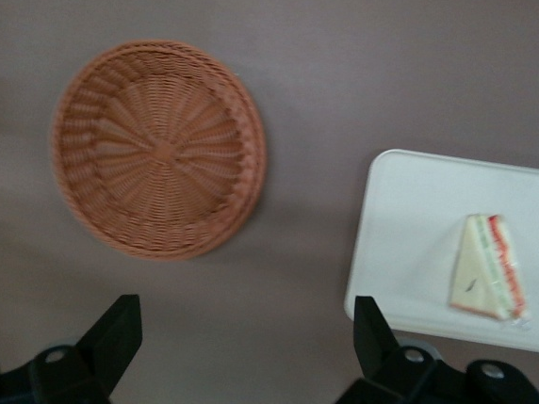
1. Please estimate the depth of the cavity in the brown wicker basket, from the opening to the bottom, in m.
0.04
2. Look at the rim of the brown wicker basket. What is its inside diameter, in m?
0.27
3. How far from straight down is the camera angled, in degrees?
12
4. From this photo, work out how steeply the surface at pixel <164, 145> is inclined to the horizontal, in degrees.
1
